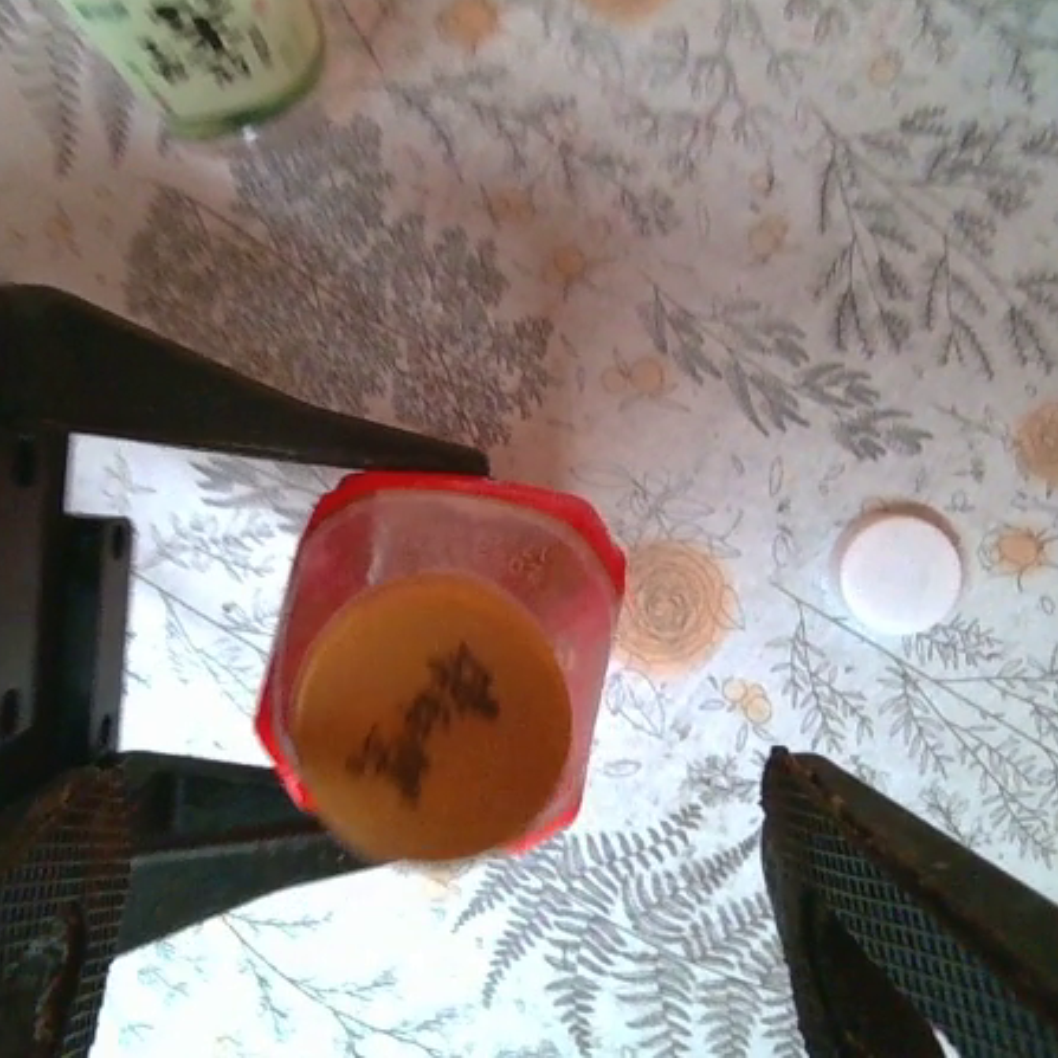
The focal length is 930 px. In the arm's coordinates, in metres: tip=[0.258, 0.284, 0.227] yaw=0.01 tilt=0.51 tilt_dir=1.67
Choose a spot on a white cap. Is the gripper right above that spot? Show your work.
White cap: at (898, 559)
Where the gripper would land: (444, 807)
Offset right in the picture ≈ 0.139 m
Offset up in the picture ≈ 0.019 m
Picture right, in the arm's axes = (cos(yaw), sin(yaw)) = (cos(0.01), sin(0.01)) = (1.000, 0.010)
Picture up, in the arm's axes = (-sin(yaw), cos(yaw)) = (-0.010, 1.000)
Move = offset right * picture right + offset up * picture up = 0.139 * (1.000, 0.010) + 0.019 * (-0.010, 1.000) = (0.139, 0.020) m
New position = tip + move = (0.258, 0.284) + (0.139, 0.020) = (0.397, 0.304) m
Distance to move = sqrt(0.139^2 + 0.020^2) = 0.140 m
Lined up (within 0.02 m)? 0.140 >= 0.02, so no
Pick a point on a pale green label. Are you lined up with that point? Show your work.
Pale green label: at (218, 34)
Where the gripper would land: (444, 807)
Offset right in the picture ≈ -0.060 m
Offset up in the picture ≈ 0.159 m
Picture right, in the arm's axes = (cos(yaw), sin(yaw)) = (cos(0.01), sin(0.01)) = (1.000, 0.010)
Picture up, in the arm's axes = (-sin(yaw), cos(yaw)) = (-0.010, 1.000)
Move = offset right * picture right + offset up * picture up = -0.060 * (1.000, 0.010) + 0.159 * (-0.010, 1.000) = (-0.062, 0.158) m
New position = tip + move = (0.258, 0.284) + (-0.062, 0.158) = (0.196, 0.442) m
Distance to move = sqrt((-0.062)^2 + 0.158^2) = 0.170 m
Lined up (within 0.02 m)? 0.170 >= 0.02, so no
